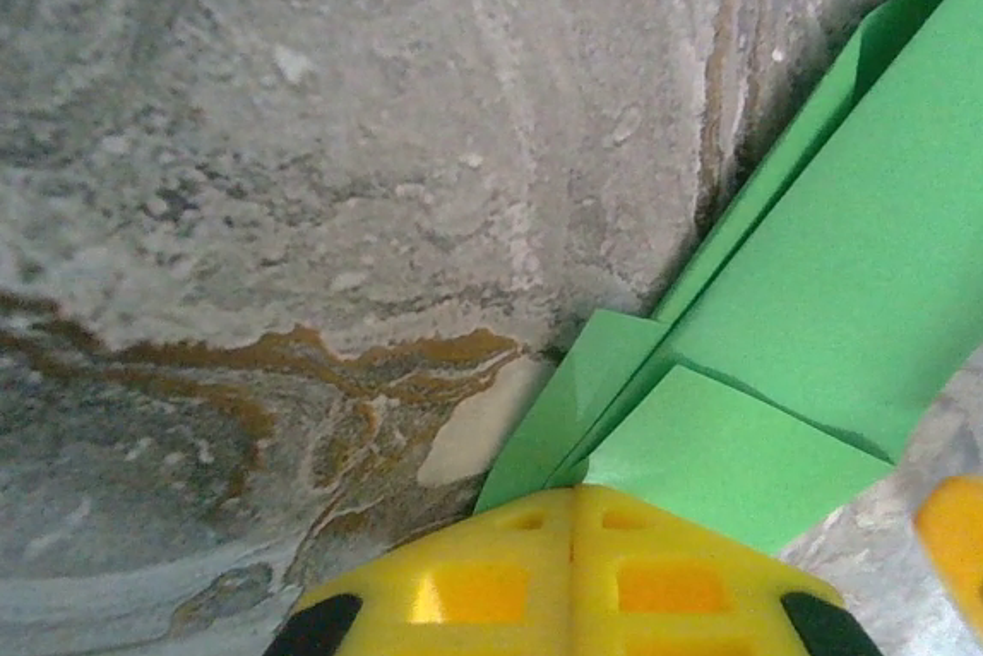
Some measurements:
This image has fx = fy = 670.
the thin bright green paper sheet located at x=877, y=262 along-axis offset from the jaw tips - 0.03 metres
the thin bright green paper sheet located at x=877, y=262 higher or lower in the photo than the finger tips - higher
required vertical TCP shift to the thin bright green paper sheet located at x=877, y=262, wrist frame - up by 0.03 metres
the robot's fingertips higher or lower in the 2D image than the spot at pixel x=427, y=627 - higher
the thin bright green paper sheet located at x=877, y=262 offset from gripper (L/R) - right by 0.05 metres
